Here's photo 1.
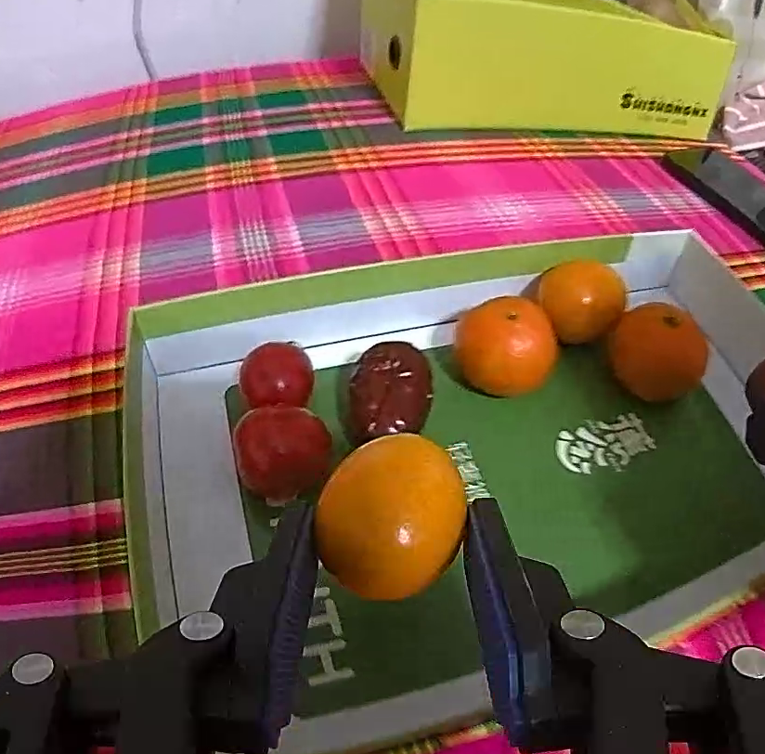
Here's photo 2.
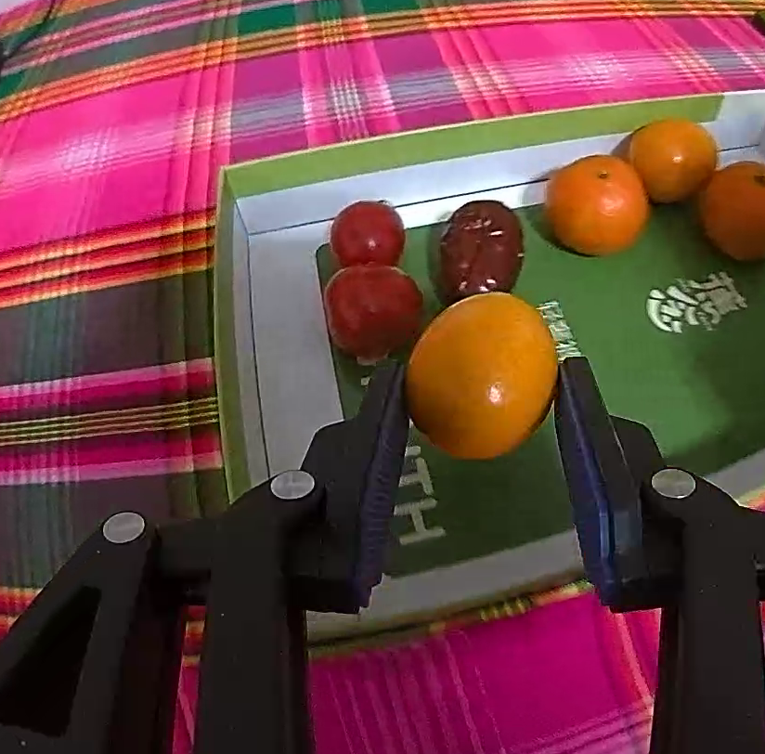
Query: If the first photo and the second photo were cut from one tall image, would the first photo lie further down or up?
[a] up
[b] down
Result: a
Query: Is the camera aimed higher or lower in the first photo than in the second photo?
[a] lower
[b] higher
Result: b
